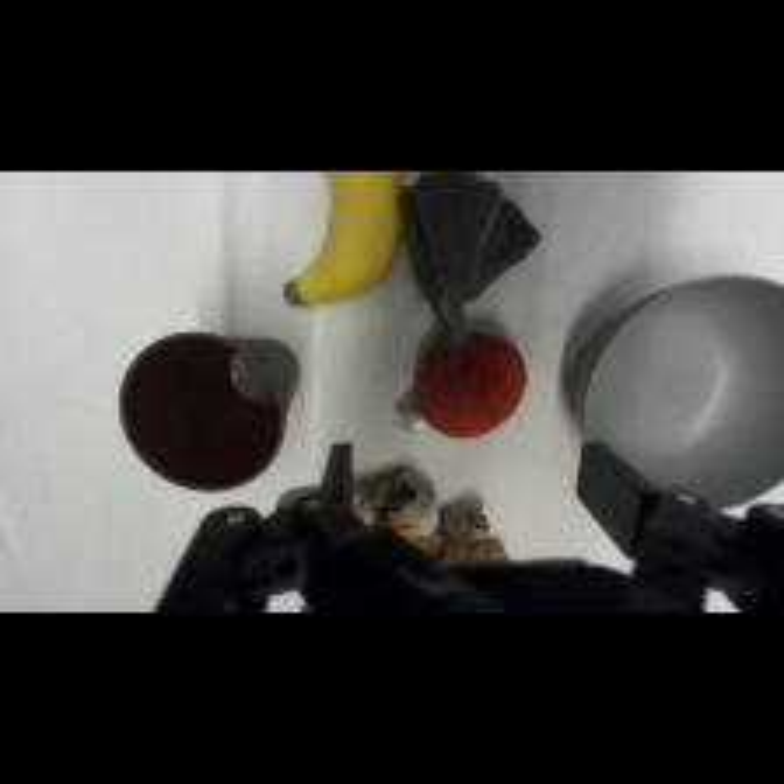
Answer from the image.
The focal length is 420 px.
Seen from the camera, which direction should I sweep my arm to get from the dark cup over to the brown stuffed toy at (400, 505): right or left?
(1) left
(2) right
2
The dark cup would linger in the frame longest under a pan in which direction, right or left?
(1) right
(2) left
2
